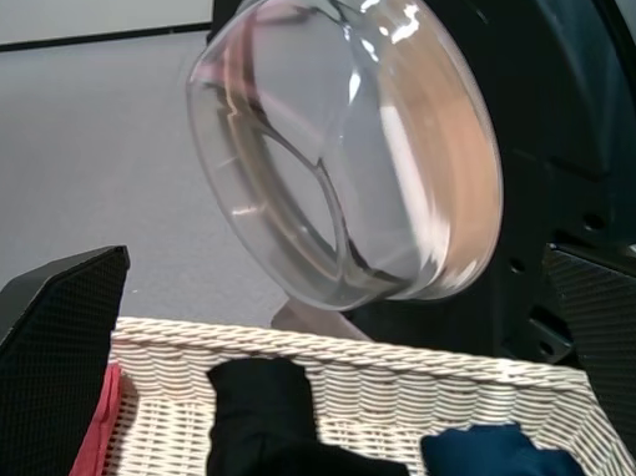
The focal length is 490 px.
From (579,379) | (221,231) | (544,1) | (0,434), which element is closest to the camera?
(0,434)

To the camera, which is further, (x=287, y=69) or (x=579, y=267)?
(x=287, y=69)

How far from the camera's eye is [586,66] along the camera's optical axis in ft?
0.75

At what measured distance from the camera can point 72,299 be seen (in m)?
0.08

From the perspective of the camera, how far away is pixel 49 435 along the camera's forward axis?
74 millimetres

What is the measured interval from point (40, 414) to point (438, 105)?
256 mm

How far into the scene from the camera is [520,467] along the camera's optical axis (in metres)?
0.30

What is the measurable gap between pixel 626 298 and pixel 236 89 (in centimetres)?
35.5

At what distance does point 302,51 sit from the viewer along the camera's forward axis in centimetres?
32.7

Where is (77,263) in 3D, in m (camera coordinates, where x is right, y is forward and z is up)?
(-0.043, 0.086, -0.005)

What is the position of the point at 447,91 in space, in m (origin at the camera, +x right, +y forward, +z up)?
(0.073, 0.276, 0.083)

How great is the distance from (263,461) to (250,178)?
0.25m

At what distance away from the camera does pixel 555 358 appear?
0.32 metres

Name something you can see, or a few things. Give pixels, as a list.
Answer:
- open glass door (347,128)

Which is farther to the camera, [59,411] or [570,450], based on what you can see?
[570,450]

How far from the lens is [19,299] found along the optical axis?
0.245ft

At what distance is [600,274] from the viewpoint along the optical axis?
9.1 cm
